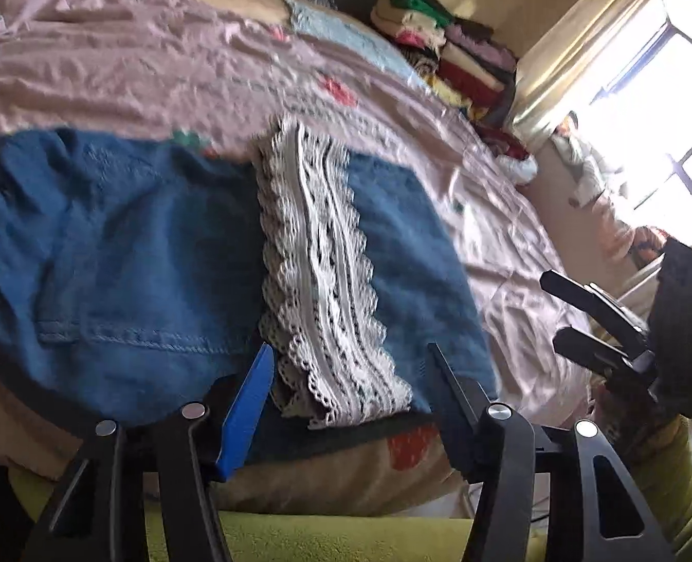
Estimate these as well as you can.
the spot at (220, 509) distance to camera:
123 millimetres.
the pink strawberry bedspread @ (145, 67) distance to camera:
207 millimetres.
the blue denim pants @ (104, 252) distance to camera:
108 millimetres.
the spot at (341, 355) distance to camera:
149 millimetres.
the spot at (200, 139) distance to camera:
205 millimetres.
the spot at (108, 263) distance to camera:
106 millimetres.
